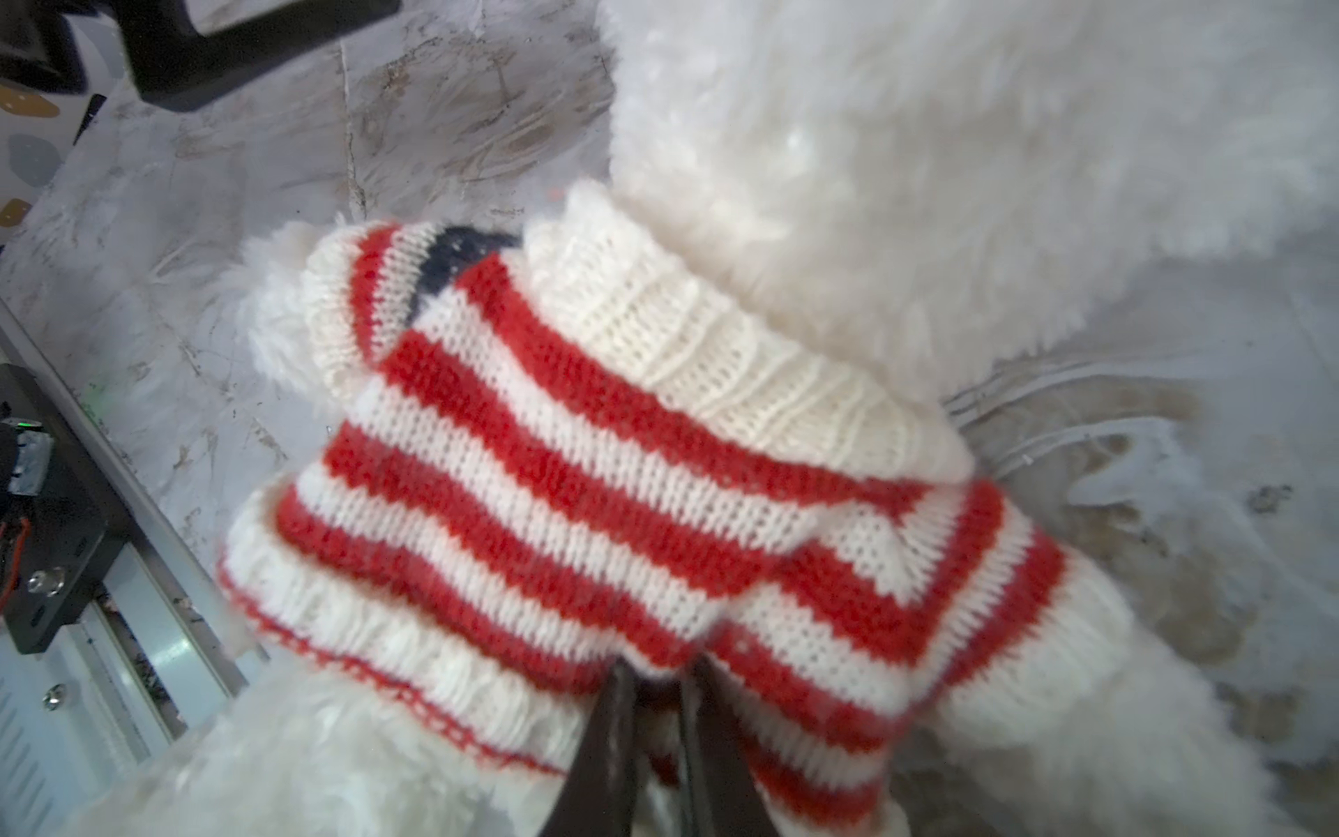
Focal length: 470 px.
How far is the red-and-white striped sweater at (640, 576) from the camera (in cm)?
7.6
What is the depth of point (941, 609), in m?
0.084
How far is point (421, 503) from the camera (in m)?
0.084
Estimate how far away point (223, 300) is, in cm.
26.3
